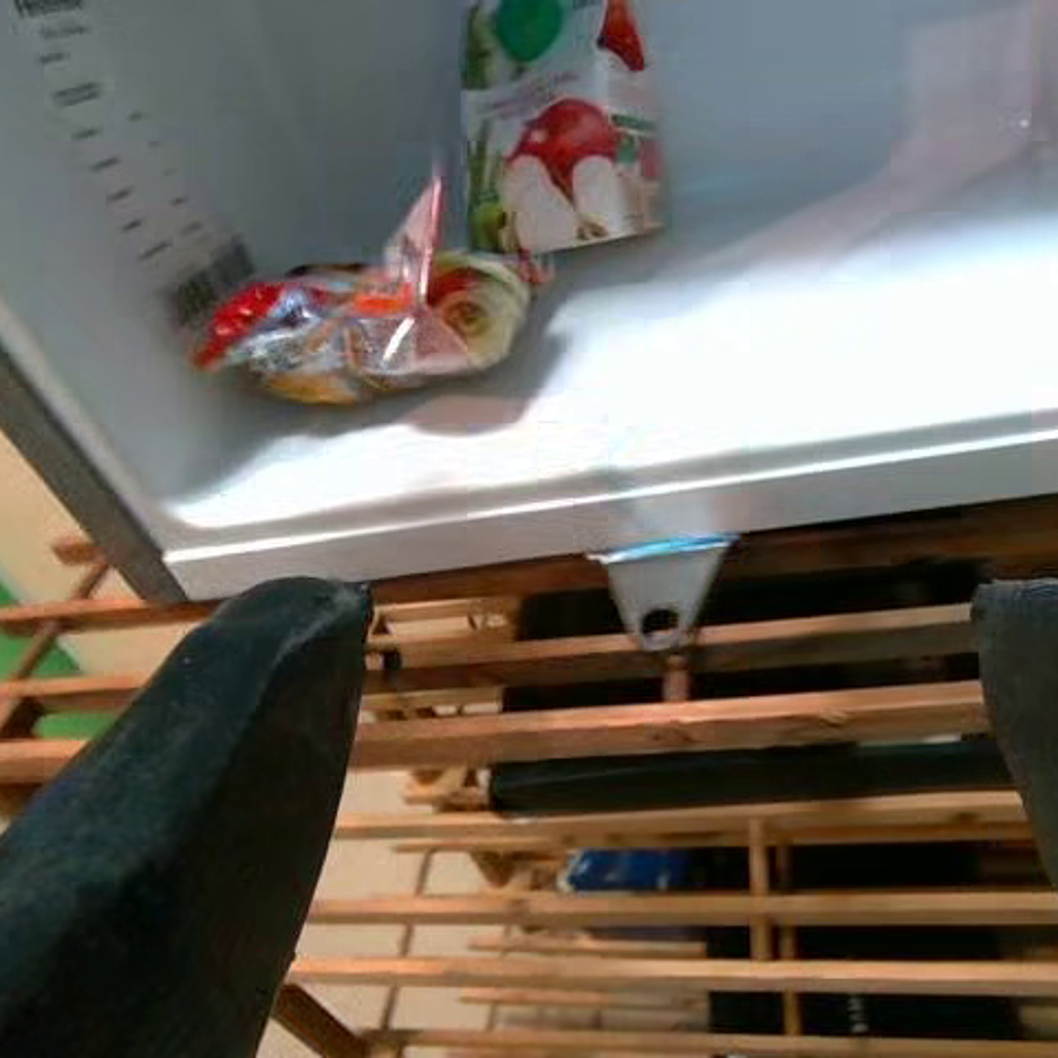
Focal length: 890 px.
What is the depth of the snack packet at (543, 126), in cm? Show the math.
True size ≈ 7.7 cm
Edge pixels: (466, 126), (655, 126)
Apparent size = 655 − 466 = 189 px
Depth = focal length × true size ÷ apparent size = 890 × 7.7 ÷ 189 = 36.3 cm
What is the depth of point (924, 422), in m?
0.254
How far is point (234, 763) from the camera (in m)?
0.065
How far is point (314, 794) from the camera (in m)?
0.082
